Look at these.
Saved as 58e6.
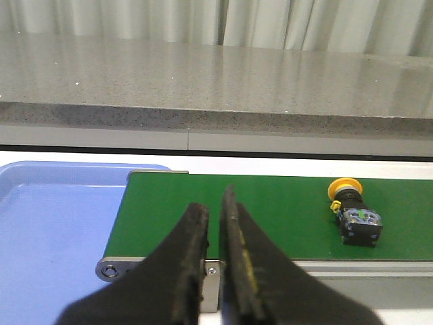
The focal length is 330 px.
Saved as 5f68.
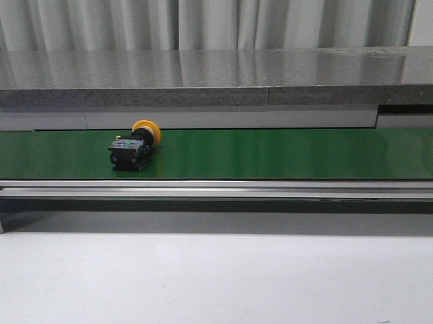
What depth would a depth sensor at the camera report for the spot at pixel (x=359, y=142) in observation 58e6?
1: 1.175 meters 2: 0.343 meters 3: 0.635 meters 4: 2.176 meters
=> 3: 0.635 meters
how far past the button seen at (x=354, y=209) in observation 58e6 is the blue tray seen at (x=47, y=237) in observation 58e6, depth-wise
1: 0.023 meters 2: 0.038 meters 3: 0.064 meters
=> 3: 0.064 meters
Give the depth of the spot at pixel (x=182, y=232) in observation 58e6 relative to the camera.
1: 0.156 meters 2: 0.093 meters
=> 2: 0.093 meters
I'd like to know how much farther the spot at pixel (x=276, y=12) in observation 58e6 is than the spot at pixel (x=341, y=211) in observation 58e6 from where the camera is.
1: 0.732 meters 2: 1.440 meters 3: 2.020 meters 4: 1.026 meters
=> 1: 0.732 meters
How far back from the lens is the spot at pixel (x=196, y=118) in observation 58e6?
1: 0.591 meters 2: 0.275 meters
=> 1: 0.591 meters
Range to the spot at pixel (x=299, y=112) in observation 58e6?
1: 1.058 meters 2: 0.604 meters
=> 2: 0.604 meters
